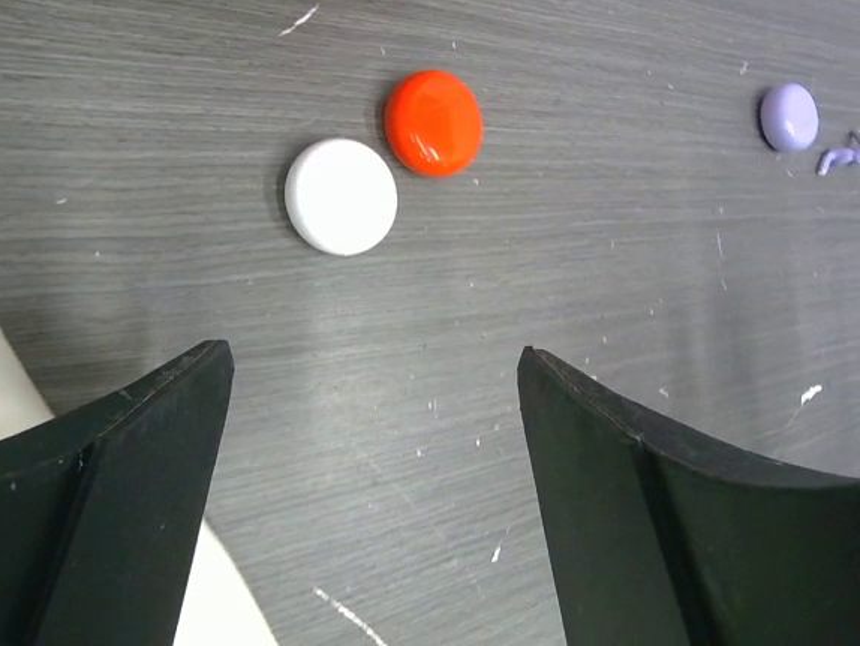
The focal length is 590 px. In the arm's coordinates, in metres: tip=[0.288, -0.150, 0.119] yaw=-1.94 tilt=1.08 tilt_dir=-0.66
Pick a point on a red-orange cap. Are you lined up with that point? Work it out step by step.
Red-orange cap: at (432, 114)
Where the gripper would land, going straight down: (254, 356)
Error right in the picture ≈ 0.070 m
Error up in the picture ≈ 0.109 m
Picture right, in the arm's axes = (cos(yaw), sin(yaw)) = (cos(-1.94), sin(-1.94)) = (-0.361, -0.933)
Picture up, in the arm's axes = (-sin(yaw), cos(yaw)) = (0.933, -0.361)
Move = error right × picture right + error up × picture up = 0.070 × (-0.361, -0.933) + 0.109 × (0.933, -0.361) = (0.076, -0.105) m
New position = tip + move = (0.288, -0.150) + (0.076, -0.105) = (0.364, -0.255) m
Distance to move = √(0.076² + (-0.105)²) = 0.130 m
Lined up (within 0.02 m)? 0.130 ≥ 0.02, so no
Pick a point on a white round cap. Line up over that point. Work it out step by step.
White round cap: at (339, 189)
Where the gripper would land, going straight down: (254, 356)
Error right in the picture ≈ 0.027 m
Error up in the picture ≈ 0.068 m
Picture right, in the arm's axes = (cos(yaw), sin(yaw)) = (cos(-1.94), sin(-1.94)) = (-0.361, -0.933)
Picture up, in the arm's axes = (-sin(yaw), cos(yaw)) = (0.933, -0.361)
Move = error right × picture right + error up × picture up = 0.027 × (-0.361, -0.933) + 0.068 × (0.933, -0.361) = (0.054, -0.050) m
New position = tip + move = (0.288, -0.150) + (0.054, -0.050) = (0.342, -0.200) m
Distance to move = √(0.054² + (-0.050)²) = 0.074 m
Lined up already (within 0.02 m)? 0.074 ≥ 0.02, so no
